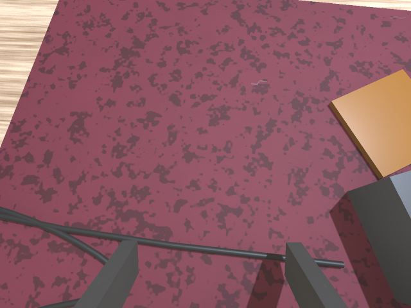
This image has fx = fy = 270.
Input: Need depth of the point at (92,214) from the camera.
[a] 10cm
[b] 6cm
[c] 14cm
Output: c
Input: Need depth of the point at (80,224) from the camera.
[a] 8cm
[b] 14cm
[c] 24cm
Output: b
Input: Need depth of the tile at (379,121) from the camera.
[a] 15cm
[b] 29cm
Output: a
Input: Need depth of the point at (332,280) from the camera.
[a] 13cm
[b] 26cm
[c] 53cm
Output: a
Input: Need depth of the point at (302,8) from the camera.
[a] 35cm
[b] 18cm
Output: b
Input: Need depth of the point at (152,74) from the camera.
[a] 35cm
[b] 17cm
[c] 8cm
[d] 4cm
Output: b
